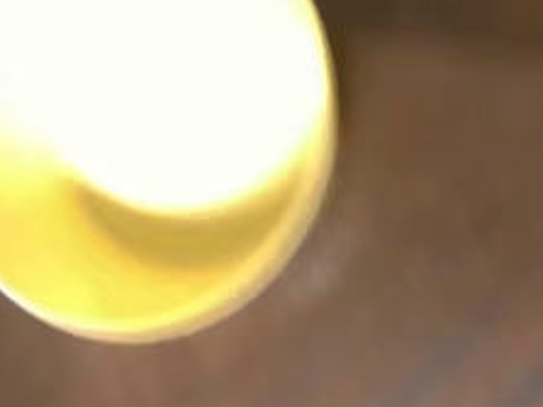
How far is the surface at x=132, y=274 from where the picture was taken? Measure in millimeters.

258 millimeters.

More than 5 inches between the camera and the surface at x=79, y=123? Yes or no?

Yes.

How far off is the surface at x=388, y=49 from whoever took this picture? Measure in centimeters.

24.4 centimeters.

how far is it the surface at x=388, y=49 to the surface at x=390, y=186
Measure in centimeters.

4.2 centimeters.

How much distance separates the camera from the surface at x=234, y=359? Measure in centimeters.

25.5 centimeters.

